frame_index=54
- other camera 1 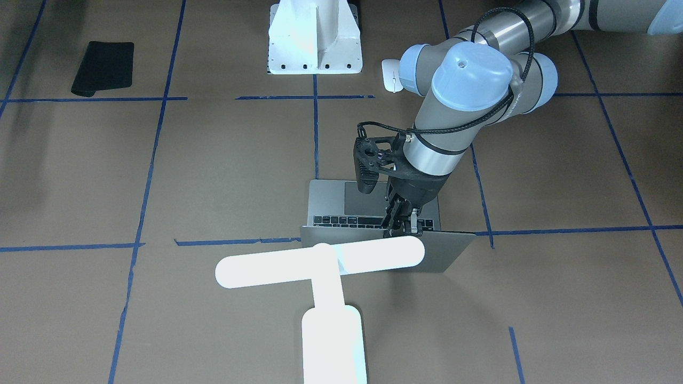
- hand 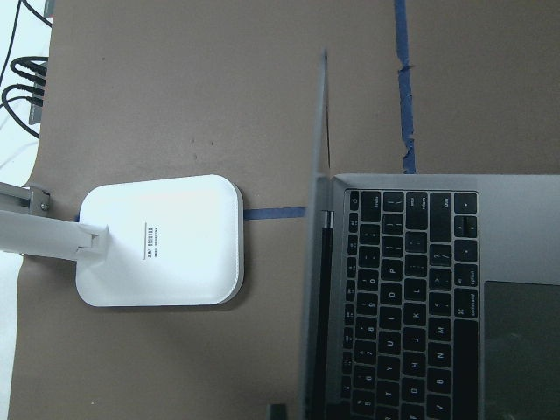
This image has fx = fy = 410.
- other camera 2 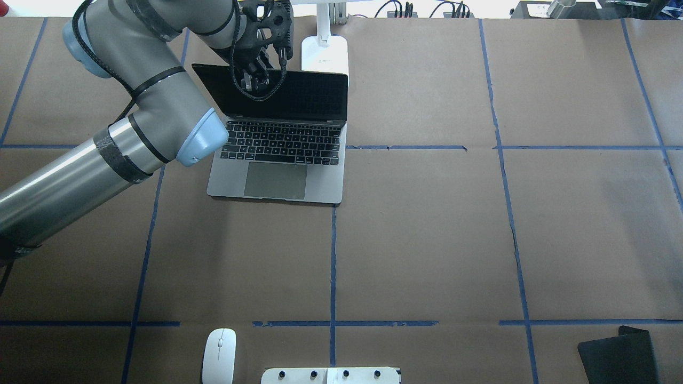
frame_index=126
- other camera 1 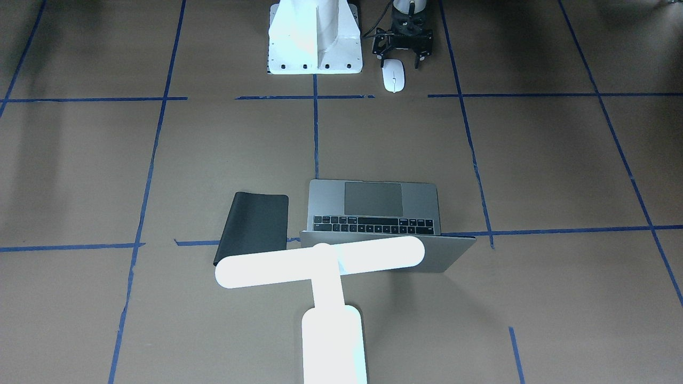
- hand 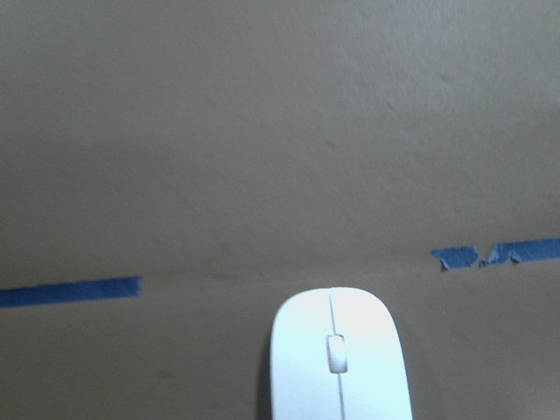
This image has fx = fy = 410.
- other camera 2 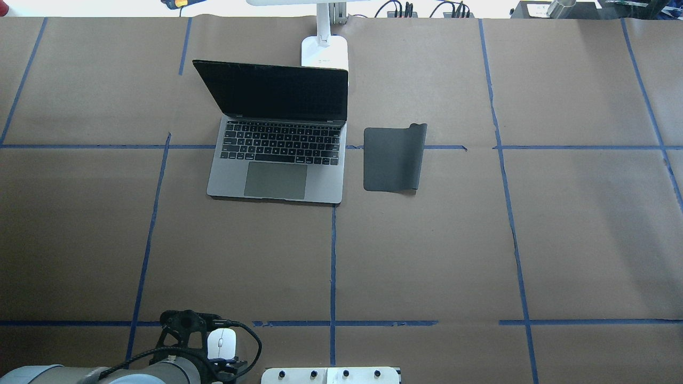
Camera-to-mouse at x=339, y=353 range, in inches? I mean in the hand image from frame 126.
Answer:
6.7in
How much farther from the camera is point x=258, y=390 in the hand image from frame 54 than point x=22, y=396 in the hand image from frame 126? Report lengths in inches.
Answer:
6.3in
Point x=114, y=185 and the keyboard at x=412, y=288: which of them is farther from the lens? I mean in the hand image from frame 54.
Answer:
point x=114, y=185
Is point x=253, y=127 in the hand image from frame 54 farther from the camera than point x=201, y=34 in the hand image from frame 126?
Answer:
yep
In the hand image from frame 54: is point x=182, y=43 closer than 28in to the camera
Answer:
yep
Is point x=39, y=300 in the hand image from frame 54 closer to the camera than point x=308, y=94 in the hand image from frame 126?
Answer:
nope
